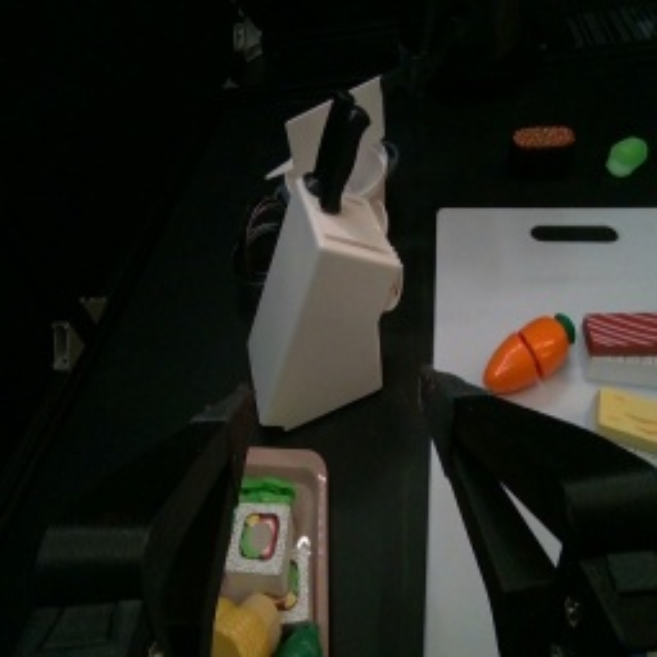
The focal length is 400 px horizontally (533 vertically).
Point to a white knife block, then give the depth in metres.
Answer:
[322, 298], 0.298 metres

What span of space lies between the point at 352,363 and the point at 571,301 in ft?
0.811

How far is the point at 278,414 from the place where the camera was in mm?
346

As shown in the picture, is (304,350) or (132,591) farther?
(304,350)

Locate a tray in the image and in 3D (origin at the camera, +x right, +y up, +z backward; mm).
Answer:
(288, 476), at (-33, -89, -328)

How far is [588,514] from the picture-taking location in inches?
2.80

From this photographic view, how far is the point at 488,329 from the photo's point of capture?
0.401 metres

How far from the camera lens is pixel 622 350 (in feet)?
1.104

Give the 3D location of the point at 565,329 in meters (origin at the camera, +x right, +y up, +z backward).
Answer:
(0.202, 0.001, -0.342)

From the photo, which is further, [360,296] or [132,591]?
[360,296]

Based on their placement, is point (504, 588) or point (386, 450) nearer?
point (504, 588)

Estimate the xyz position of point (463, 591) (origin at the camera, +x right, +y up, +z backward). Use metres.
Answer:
(0.091, -0.133, -0.271)

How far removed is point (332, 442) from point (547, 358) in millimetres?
189

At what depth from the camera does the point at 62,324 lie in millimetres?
473

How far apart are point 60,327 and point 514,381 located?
0.494 m

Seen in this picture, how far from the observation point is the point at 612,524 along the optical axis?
0.071 m

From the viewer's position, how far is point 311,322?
1.006 feet

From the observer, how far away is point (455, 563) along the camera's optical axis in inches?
11.08

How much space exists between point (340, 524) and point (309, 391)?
0.276ft
